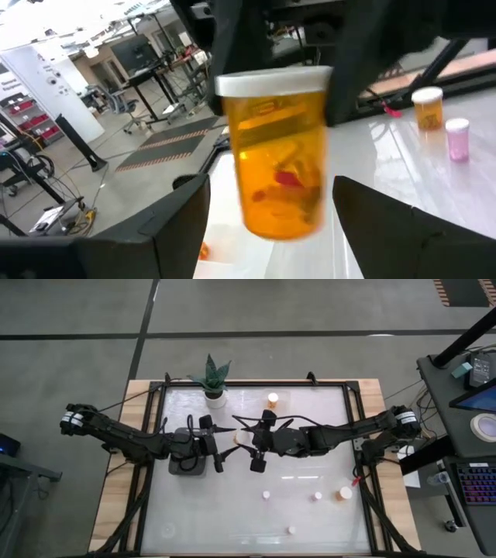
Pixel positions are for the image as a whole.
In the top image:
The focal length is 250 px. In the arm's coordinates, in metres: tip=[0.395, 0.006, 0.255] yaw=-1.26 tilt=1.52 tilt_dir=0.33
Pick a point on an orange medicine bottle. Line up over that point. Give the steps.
Orange medicine bottle: at (279, 170)
Going straight down, the gripper lands at: (273, 185)
Offset right in the image ≈ 0.006 m
Offset up in the image ≈ -0.007 m (as if seen from straight overhead; perspective puts the point's pixel above the landing spot)
Image right, in the arm's axes = (cos(yaw), sin(yaw)) = (cos(-1.26), sin(-1.26)) = (0.306, -0.952)
Image up, in the arm's axes = (-sin(yaw), cos(yaw)) = (0.952, 0.306)
Move = offset right × image right + offset up × image up = 0.006 × (0.306, -0.952) + (-0.007) × (0.952, 0.306) = (-0.005, -0.008) m
New position = tip + move = (0.395, 0.006) + (-0.005, -0.008) = (0.390, -0.002) m
Distance to move = √((-0.005)² + (-0.008)²) = 0.009 m
Lined up before the move (within 0.02 m)? 0.009 < 0.02, so yes
